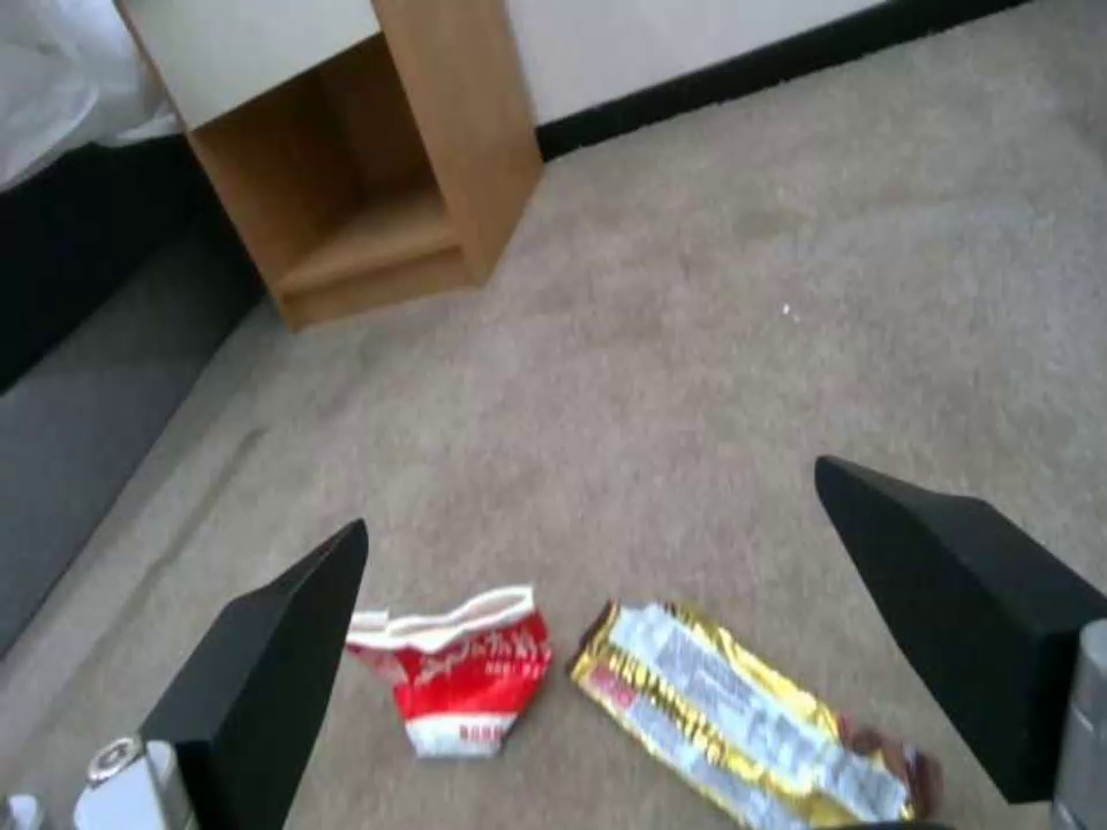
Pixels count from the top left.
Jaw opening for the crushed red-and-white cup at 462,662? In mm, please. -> roughly 85 millimeters
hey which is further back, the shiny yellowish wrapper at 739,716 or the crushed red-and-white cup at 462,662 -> the crushed red-and-white cup
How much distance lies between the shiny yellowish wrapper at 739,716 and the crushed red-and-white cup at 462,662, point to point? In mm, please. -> roughly 177 millimeters
